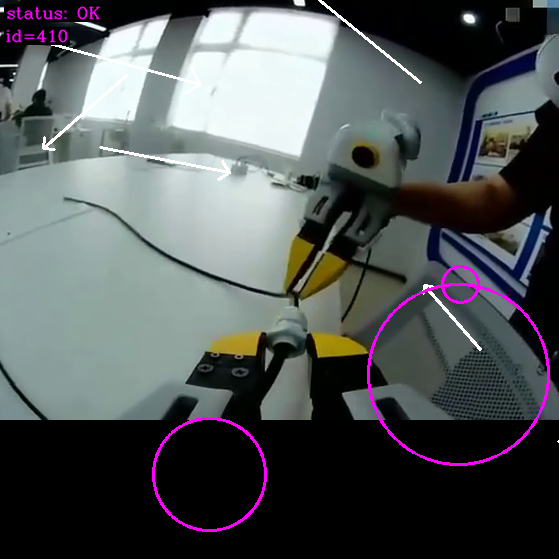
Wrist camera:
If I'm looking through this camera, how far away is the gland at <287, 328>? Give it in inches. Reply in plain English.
Somewhere near 4.3in.
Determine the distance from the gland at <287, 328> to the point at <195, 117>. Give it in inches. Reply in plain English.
roughly 116.9in
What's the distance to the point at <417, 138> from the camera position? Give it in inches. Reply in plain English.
Looks like 7.4in.
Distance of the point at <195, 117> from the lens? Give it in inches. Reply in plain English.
The point at <195, 117> sits about 102.3in away.
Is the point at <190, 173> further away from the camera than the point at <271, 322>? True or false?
True.
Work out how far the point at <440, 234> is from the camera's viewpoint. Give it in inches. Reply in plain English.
75.9in.
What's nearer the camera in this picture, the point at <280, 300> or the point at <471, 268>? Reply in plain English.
The point at <280, 300> is nearer the lens.
